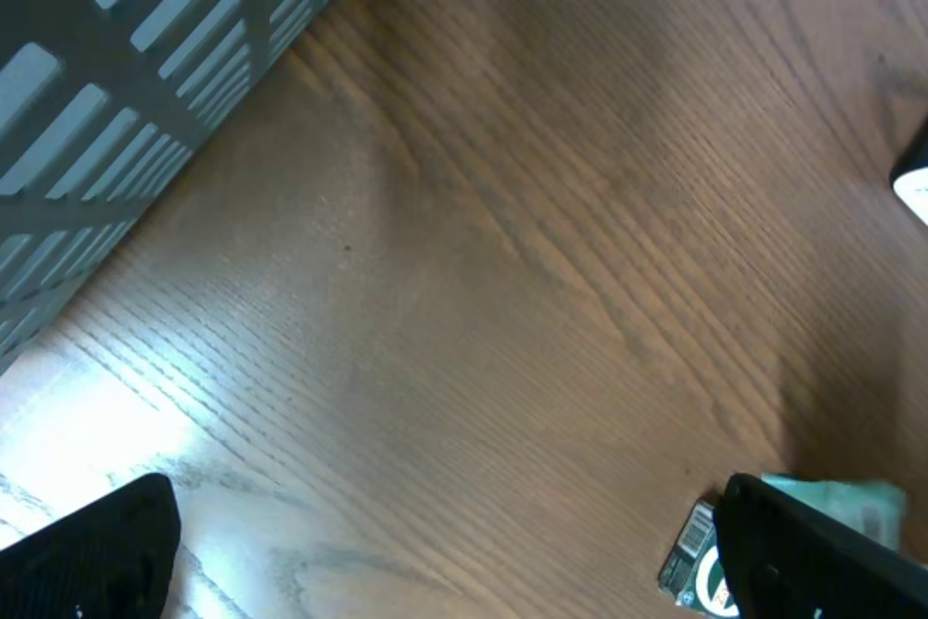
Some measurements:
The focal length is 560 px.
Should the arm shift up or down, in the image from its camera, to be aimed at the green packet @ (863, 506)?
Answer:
down
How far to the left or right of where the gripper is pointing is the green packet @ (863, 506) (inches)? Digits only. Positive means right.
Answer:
12.0
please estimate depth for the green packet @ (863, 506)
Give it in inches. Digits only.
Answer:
15.7
